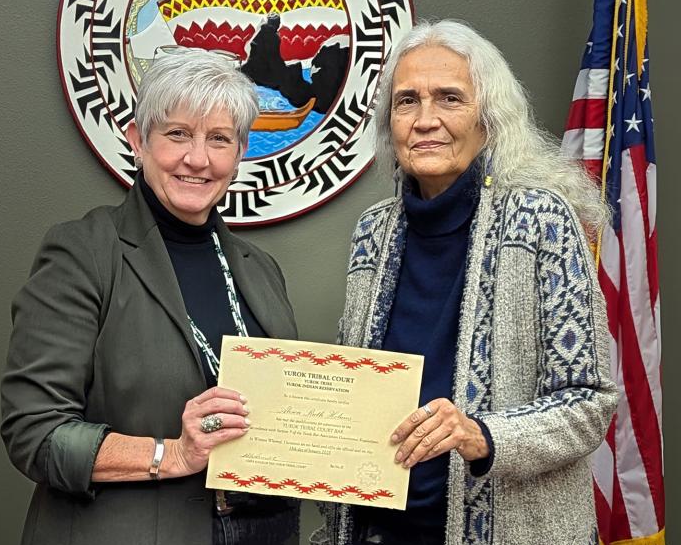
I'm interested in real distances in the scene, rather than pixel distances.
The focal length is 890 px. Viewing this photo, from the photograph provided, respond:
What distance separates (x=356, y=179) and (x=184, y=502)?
1555 millimetres

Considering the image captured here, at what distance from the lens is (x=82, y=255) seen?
1651mm

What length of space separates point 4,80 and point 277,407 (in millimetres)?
1854

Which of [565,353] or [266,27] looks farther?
[266,27]

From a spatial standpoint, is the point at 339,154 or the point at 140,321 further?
the point at 339,154

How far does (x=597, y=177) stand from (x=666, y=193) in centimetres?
57

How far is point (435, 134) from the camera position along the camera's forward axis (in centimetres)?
182

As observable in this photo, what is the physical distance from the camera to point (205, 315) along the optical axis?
1780 mm

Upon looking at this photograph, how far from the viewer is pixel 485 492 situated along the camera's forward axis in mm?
1674

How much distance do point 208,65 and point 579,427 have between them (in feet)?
3.23

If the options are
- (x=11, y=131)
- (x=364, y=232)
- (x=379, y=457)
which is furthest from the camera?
(x=11, y=131)

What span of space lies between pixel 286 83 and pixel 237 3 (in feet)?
0.99

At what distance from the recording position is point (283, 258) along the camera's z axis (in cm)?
303

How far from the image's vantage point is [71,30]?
112 inches

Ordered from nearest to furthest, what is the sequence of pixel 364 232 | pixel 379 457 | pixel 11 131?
pixel 379 457 < pixel 364 232 < pixel 11 131

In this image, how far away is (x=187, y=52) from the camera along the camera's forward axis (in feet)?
5.82

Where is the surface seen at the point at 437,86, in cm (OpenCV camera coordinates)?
(20, -38, 182)

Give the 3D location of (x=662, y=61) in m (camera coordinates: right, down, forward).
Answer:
(1.11, -0.73, 3.09)

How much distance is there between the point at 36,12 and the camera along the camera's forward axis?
288cm

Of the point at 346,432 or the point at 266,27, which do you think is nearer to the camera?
the point at 346,432

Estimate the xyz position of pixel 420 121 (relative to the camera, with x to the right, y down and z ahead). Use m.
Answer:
(0.16, -0.31, 1.82)

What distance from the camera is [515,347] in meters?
1.68

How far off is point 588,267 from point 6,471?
2.11 meters
